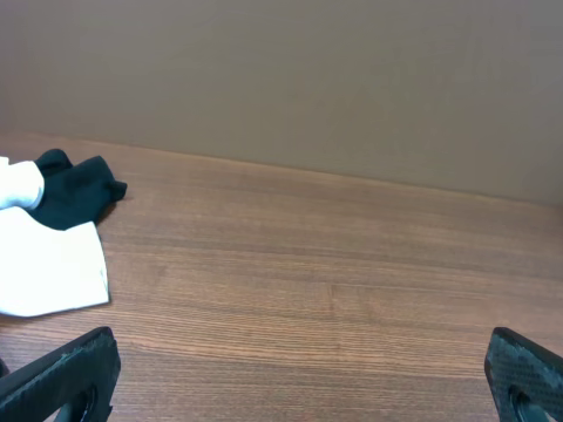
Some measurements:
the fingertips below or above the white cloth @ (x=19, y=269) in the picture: below
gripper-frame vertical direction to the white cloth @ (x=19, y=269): down
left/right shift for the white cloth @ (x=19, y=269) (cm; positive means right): -24
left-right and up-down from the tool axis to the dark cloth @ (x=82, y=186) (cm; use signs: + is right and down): [-26, 9]
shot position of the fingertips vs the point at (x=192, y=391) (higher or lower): higher
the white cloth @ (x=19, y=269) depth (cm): 32
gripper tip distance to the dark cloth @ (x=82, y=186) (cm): 43
